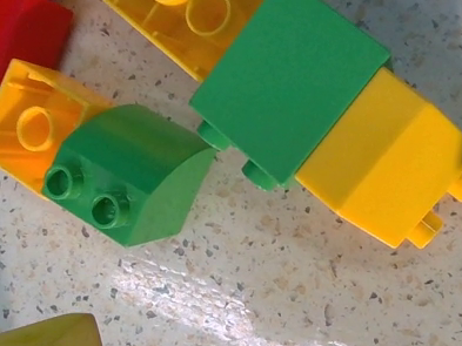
Input: how wide would u say the green block near (129, 170) is
(A) 4 cm
(B) 2 cm
Output: A
Input: Work out how far the green block near (129, 170) is from the yellow brick near (390, 158).
(A) 7 cm
(B) 4 cm
Output: A
Input: The green block near (129, 170) is how far from the camera?
(A) 12 cm
(B) 8 cm
Output: A
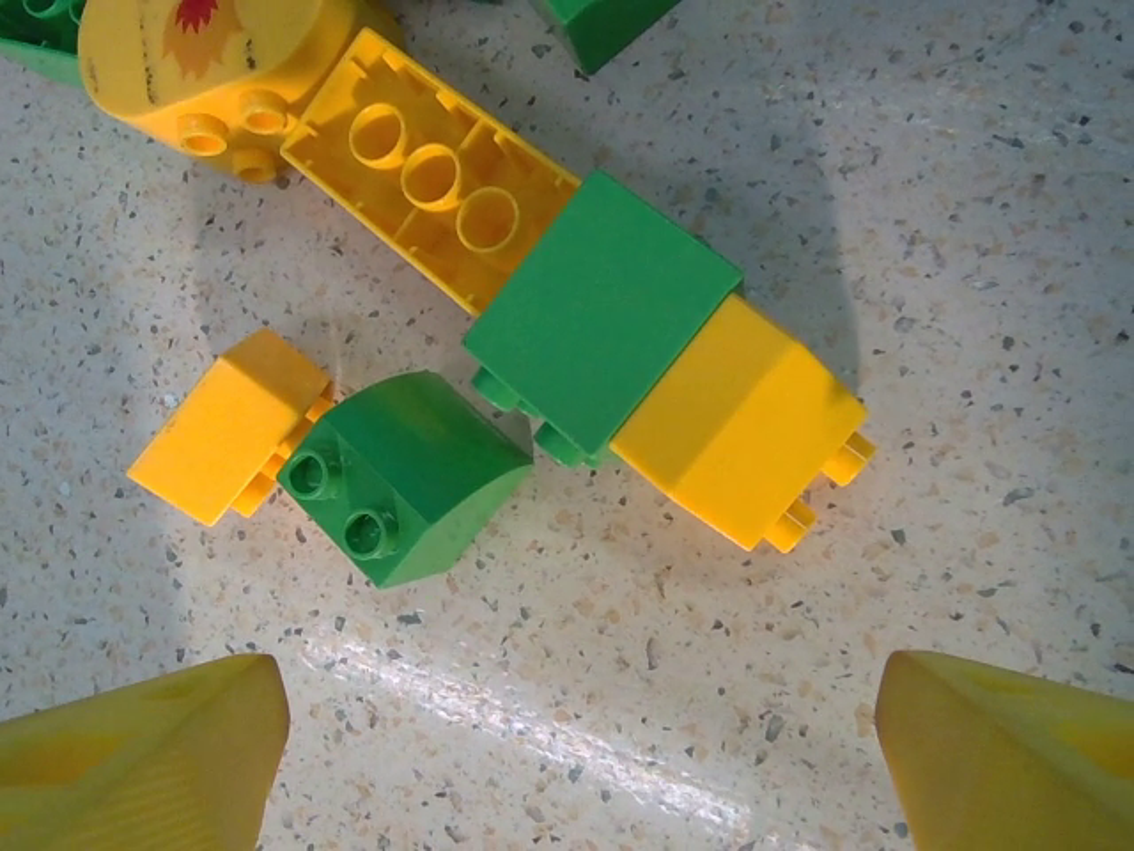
Input: Work out how far the green block near (403, 470) is from the green brick near (596, 31).
(A) 15 cm
(B) 10 cm
Output: B
Input: The green block near (403, 470) is how far from the camera?
(A) 7 cm
(B) 13 cm
(C) 4 cm
Output: B
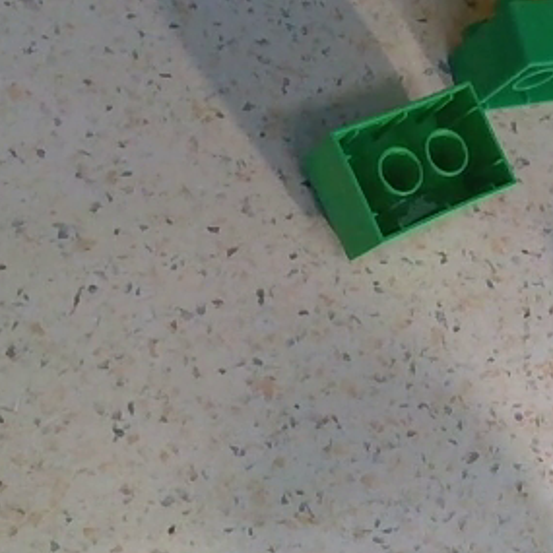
Input: The green lego near (392, 173) is how far from the camera?
(A) 6 cm
(B) 11 cm
(C) 21 cm
Output: C
